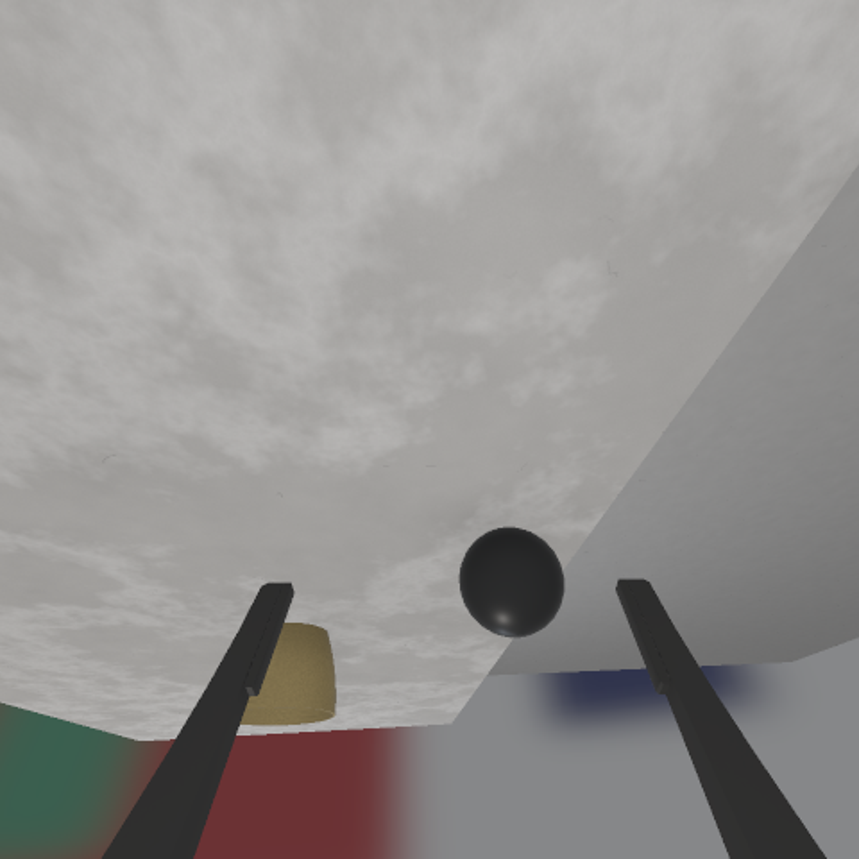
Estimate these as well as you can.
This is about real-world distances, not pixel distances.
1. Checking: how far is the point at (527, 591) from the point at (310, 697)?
around 9.2 in
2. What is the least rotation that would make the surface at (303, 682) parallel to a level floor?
around 83°
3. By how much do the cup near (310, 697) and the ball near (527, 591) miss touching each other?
around 7.2 in
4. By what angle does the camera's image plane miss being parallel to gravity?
around 41°
